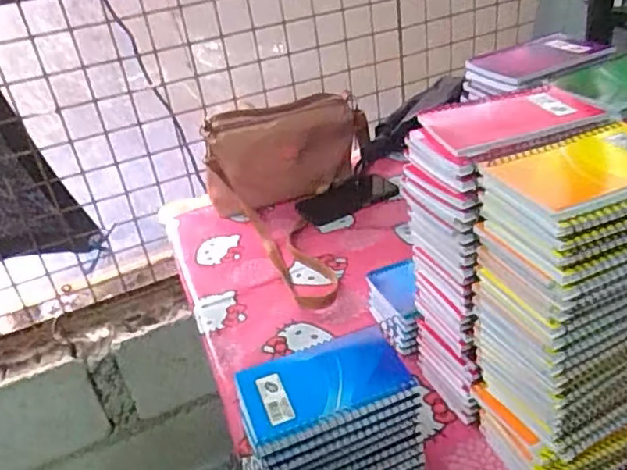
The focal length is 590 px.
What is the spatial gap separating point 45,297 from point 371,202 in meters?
0.596

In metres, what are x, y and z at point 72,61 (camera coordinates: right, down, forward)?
(-0.382, -0.275, 0.954)

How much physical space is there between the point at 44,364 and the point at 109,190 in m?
0.332

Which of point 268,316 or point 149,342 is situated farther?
point 149,342

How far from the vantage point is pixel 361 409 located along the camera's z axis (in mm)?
456

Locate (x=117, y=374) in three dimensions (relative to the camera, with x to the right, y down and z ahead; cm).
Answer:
(-36.5, 26.0, 112.1)

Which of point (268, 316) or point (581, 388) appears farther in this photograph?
point (268, 316)

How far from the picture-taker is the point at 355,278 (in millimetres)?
799

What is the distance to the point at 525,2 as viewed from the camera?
1.189m

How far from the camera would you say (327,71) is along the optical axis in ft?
3.514

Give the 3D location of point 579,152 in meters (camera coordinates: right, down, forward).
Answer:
(0.193, -0.060, 0.425)

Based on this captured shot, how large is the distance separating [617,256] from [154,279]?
0.907 meters

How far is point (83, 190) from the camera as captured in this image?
1.015 metres

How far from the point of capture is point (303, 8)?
101.0 centimetres

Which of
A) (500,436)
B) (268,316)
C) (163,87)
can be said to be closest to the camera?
(500,436)

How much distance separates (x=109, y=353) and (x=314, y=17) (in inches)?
27.75

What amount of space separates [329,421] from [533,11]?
105.1 cm

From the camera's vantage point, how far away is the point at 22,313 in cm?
106.1

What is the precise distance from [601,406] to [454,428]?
0.155m

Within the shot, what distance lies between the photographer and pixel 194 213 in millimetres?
1000

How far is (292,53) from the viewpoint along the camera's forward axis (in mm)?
1030

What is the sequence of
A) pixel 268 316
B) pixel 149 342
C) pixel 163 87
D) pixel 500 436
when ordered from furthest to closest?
pixel 149 342 → pixel 163 87 → pixel 268 316 → pixel 500 436

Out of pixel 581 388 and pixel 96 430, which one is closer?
pixel 581 388
